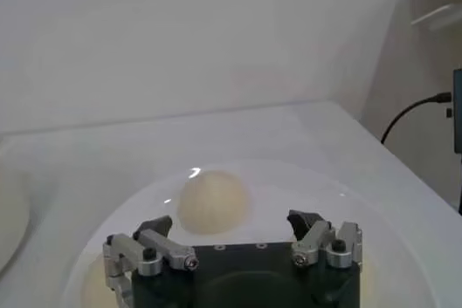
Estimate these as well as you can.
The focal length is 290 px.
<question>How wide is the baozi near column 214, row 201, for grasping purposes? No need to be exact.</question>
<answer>The span of the baozi near column 214, row 201 from edge to edge is 9 centimetres.</answer>
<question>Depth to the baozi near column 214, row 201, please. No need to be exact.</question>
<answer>The distance from the camera to the baozi near column 214, row 201 is 34 centimetres.</answer>
